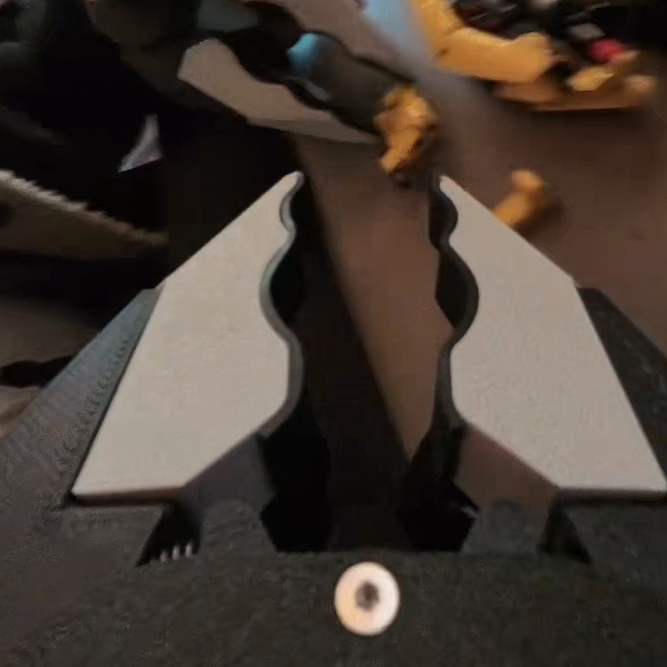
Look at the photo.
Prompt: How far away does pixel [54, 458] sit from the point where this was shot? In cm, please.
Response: About 7.4 cm.

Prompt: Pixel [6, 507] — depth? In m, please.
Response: About 0.069 m.

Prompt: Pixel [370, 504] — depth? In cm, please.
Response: About 18.2 cm.

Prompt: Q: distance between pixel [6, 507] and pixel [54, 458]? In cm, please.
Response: About 0.7 cm.

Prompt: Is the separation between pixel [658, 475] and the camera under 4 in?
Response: Yep.

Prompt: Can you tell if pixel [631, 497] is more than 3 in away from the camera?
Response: Nope.

